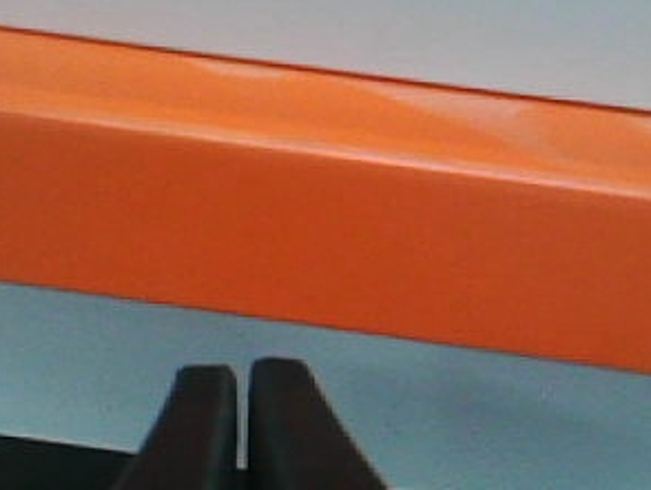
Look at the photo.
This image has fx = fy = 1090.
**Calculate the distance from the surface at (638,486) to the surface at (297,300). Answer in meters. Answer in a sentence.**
The distance separating the surface at (638,486) and the surface at (297,300) is roughly 0.078 meters.

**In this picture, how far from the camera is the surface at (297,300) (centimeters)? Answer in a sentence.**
Seen from the camera, the surface at (297,300) lies at a depth of 13.2 centimeters.

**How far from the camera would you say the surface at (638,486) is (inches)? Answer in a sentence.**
The range from the camera to the surface at (638,486) is 7.1 inches.

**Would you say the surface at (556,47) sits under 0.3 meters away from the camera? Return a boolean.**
True

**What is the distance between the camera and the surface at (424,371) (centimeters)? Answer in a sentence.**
Looking through the camera, the surface at (424,371) is about 16.7 centimeters away.

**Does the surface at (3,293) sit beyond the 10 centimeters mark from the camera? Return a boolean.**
True

